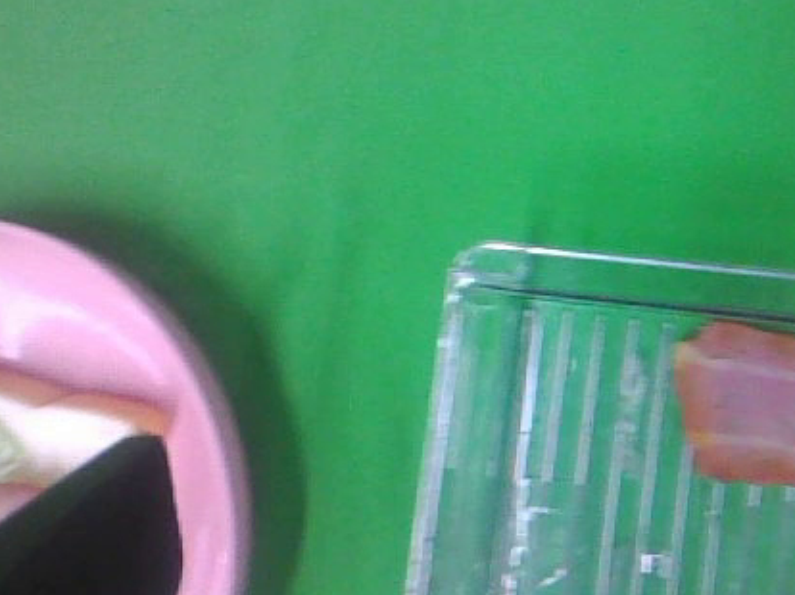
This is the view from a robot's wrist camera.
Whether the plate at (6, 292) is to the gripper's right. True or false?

false

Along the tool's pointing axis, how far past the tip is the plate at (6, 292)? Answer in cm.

22.3 cm

